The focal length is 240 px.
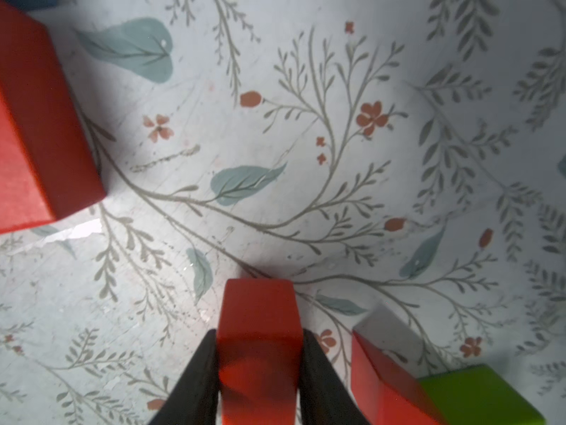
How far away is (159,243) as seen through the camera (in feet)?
0.335

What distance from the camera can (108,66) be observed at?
81mm

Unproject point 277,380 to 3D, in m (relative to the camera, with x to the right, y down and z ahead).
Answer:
(-0.002, 0.054, 0.083)

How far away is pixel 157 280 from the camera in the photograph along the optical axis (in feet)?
0.350

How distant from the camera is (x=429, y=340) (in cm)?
14.3

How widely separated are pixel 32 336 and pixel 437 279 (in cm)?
20.2

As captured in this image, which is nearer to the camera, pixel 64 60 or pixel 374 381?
pixel 64 60

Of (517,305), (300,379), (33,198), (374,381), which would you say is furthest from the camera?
(517,305)

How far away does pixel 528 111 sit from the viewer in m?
0.117

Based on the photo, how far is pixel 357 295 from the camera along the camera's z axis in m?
0.127

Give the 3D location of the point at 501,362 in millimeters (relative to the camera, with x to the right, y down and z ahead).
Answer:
(130, 83, 157)

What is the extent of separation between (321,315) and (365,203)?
5.8 centimetres

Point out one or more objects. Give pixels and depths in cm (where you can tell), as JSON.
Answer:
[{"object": "small red block", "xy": [259, 305]}, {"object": "green block", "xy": [476, 394], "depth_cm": 13.9}]

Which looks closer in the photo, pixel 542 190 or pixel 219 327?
pixel 219 327

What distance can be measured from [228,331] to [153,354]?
0.070 m

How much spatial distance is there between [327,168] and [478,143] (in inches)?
2.79

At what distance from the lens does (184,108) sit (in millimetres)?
90

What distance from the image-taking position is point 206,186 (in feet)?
0.326
